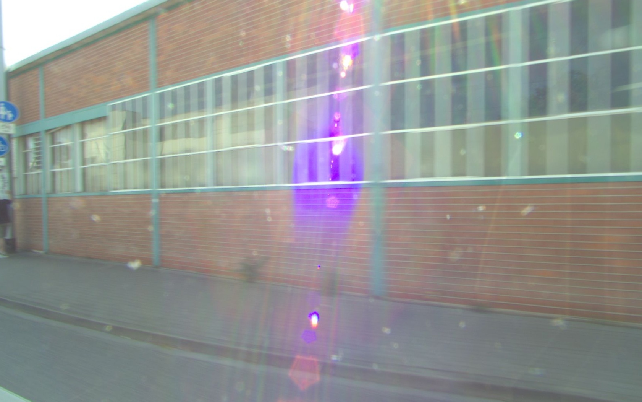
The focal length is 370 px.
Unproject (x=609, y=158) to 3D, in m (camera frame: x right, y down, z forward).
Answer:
(3.44, -0.48, 4.46)

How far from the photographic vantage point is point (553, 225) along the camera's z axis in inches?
170

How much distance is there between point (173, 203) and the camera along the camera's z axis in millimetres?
7581

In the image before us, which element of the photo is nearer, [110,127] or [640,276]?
[640,276]

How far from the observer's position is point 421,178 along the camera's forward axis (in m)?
5.61

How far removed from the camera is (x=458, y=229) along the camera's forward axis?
15.6 ft

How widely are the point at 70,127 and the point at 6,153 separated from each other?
2.29 meters

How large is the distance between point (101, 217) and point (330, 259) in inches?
252

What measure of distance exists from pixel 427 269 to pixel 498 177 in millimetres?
1412

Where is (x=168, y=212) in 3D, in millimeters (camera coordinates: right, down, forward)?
(-3112, 237, 7651)

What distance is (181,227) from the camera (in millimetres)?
7439

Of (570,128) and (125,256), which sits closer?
(570,128)

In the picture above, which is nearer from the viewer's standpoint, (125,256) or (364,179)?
(364,179)

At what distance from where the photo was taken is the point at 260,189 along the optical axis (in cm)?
630

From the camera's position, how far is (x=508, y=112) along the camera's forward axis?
498 centimetres

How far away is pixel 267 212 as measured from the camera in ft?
20.5

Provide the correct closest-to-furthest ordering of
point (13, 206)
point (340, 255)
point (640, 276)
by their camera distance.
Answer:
point (640, 276) → point (340, 255) → point (13, 206)

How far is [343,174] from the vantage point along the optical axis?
249 inches

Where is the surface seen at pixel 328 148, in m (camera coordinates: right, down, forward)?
(0.12, -0.78, 5.81)

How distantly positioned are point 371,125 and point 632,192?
120 inches

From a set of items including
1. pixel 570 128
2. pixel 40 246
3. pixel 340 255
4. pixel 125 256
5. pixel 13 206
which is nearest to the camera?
pixel 570 128

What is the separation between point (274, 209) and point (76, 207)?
6507mm

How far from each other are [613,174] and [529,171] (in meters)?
0.85
